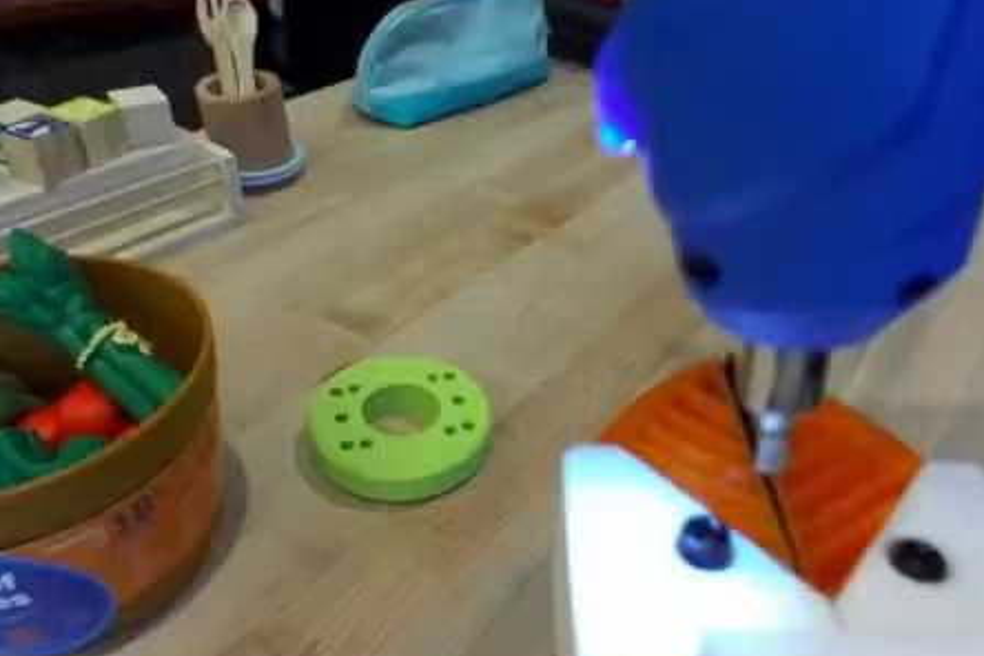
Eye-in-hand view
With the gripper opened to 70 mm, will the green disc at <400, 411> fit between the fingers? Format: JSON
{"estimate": false}
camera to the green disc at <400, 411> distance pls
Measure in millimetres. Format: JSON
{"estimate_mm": 408}
